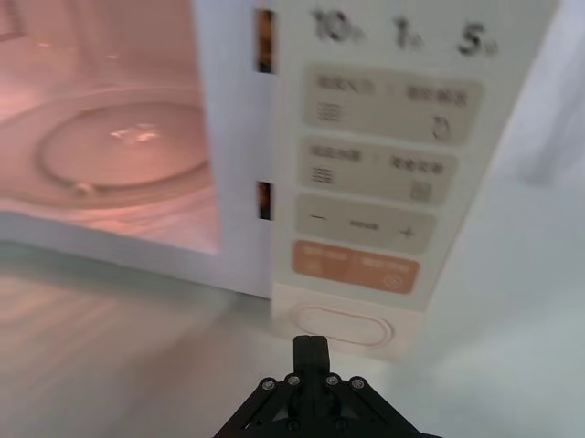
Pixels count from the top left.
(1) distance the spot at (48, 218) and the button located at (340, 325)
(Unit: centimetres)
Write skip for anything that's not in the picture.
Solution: About 21 cm.
